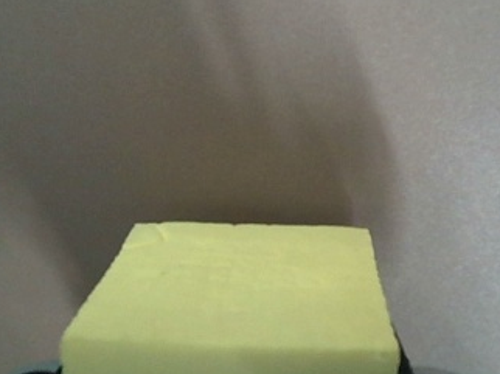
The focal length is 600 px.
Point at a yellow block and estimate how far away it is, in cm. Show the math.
Location: (230, 351)
Endpoints: (61, 356), (398, 356)
Size in pixels = 398 - 61 = 337 px
Actual size ≈ 6.3 cm
Distance from the camera = focal length × actual size / size in pixels = 600 × 6.3 / 337 = 11.2 cm
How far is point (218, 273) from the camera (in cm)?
13.5
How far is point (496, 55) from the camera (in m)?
0.159
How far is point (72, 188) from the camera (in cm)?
17.4
